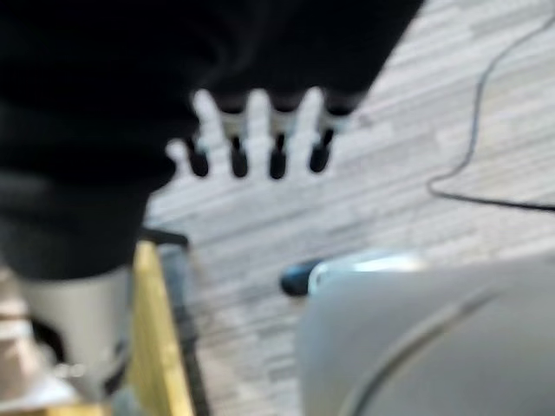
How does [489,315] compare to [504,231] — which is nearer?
[489,315]

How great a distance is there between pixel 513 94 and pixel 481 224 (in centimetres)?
27.4

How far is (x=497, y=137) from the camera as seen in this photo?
544 millimetres

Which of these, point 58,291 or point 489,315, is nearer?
point 58,291

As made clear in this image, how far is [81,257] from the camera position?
6.8cm

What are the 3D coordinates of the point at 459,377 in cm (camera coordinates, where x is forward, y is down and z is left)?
(10.5, 6.0, -7.5)

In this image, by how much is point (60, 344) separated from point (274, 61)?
110 mm

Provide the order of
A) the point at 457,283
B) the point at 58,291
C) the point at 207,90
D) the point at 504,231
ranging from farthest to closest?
the point at 504,231, the point at 457,283, the point at 207,90, the point at 58,291

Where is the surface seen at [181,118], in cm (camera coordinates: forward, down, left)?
(6.3, -2.4, 1.9)

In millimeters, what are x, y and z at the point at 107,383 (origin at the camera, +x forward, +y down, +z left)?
(110, 65, 63)

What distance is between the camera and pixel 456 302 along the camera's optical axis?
0.13 meters

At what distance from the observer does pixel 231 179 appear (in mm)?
634

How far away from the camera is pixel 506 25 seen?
560 mm

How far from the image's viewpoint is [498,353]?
10.0 centimetres

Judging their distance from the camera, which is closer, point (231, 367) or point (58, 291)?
point (58, 291)

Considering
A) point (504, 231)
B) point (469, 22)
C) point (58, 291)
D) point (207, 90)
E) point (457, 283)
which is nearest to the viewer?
point (58, 291)

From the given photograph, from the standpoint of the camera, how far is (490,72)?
1.831 ft

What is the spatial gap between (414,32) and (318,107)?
0.26 metres

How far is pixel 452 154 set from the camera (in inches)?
21.86

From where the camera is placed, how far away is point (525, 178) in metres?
0.53

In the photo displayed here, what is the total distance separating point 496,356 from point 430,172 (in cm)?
54.6

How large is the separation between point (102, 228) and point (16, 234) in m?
0.02
